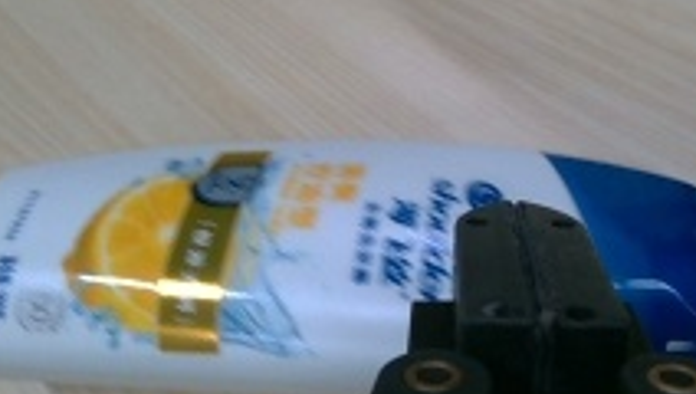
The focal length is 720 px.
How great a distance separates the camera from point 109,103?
22.8 centimetres

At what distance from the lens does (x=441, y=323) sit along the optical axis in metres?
0.09

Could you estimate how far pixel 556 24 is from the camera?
19.6cm

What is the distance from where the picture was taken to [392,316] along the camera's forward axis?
0.440ft

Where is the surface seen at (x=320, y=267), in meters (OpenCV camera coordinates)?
(-0.005, 0.014, 0.139)

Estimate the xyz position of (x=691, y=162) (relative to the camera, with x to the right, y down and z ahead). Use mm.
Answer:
(85, -9, 167)

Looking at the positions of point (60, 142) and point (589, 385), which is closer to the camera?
point (589, 385)

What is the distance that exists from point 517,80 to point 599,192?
6.4 centimetres

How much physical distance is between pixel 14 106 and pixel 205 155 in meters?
0.10

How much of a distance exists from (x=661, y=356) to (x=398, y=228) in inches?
2.90

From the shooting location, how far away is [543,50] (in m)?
0.19

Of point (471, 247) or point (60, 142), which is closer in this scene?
point (471, 247)

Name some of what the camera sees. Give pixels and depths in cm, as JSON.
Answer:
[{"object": "shampoo bottle", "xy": [306, 264], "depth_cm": 14.0}]

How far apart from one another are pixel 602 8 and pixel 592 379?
0.493ft

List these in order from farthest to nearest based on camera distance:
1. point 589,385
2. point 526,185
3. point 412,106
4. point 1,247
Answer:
point 412,106, point 1,247, point 526,185, point 589,385

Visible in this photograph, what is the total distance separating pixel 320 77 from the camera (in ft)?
0.69

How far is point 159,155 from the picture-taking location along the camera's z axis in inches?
6.74

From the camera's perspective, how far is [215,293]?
0.14 meters
